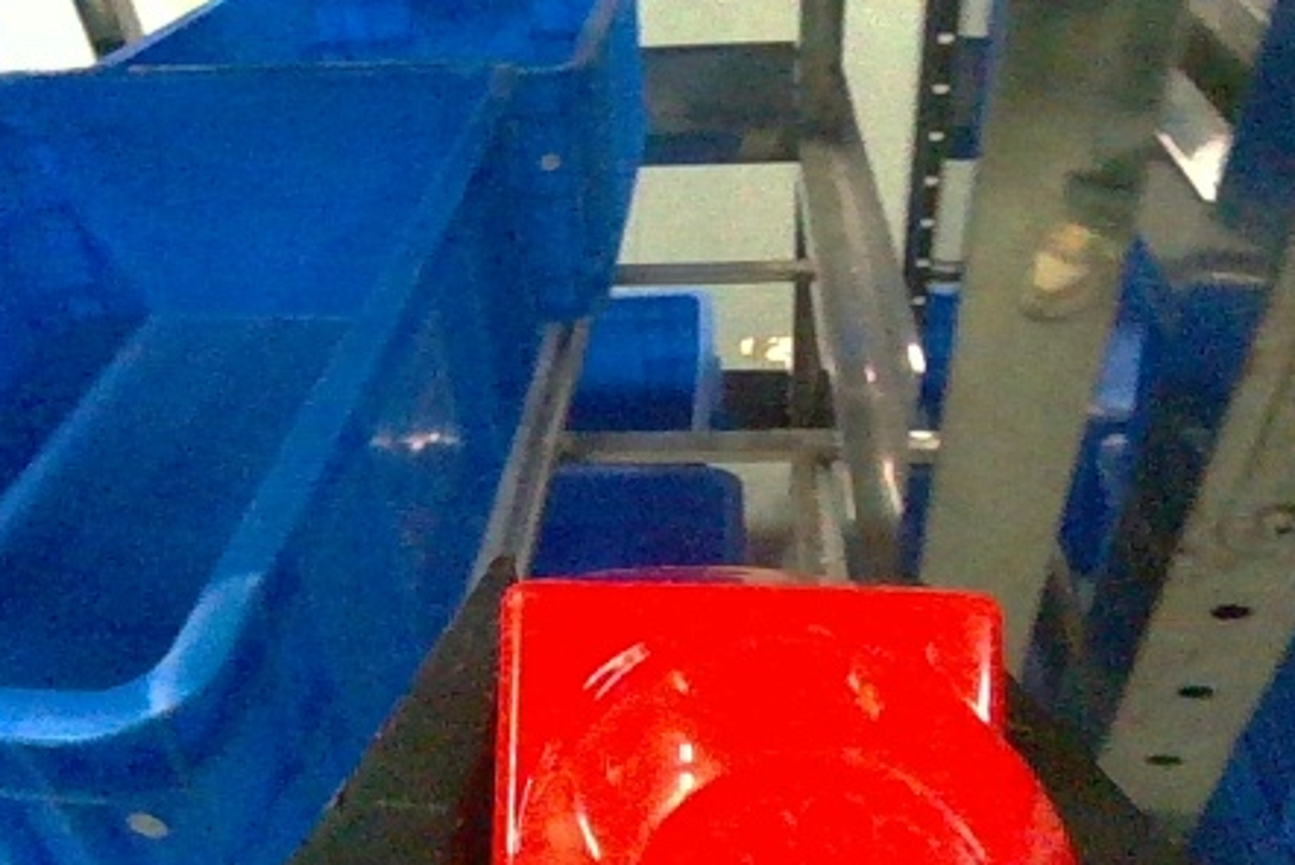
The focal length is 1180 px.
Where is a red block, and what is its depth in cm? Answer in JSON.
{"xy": [772, 807], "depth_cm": 6.6}
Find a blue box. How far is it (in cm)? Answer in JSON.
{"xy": [552, 10], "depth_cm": 104.6}
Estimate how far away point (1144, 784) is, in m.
0.476
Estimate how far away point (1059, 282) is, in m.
0.277
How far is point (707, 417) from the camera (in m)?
1.071
